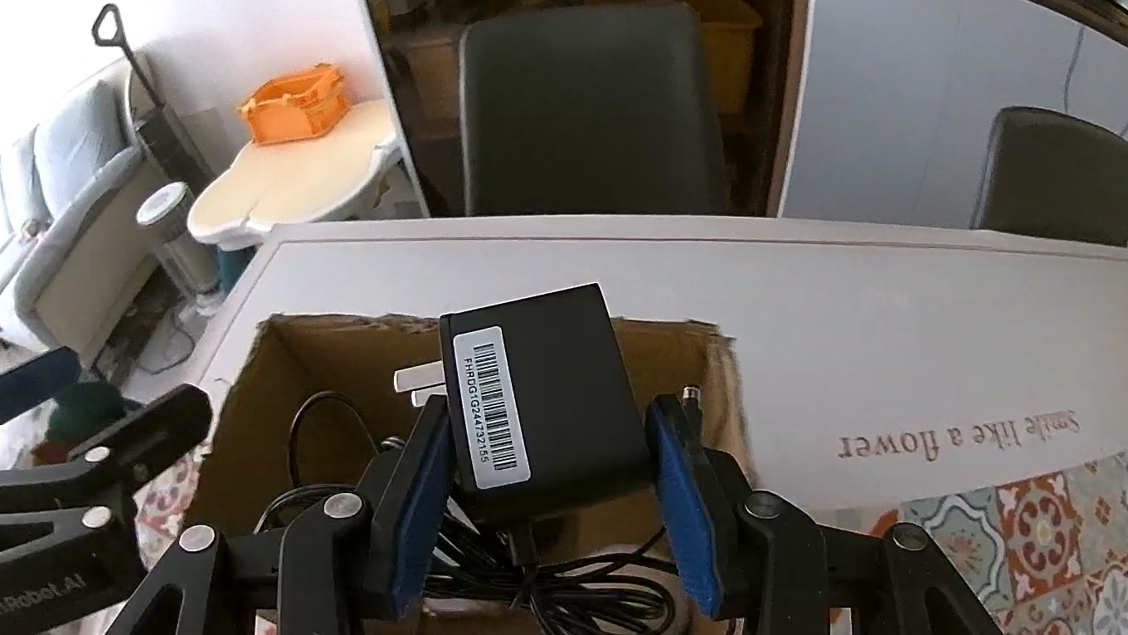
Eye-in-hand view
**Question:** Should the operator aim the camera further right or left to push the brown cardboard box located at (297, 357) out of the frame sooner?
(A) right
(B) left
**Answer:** (A) right

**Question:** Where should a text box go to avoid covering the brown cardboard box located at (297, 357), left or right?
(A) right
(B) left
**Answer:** (A) right

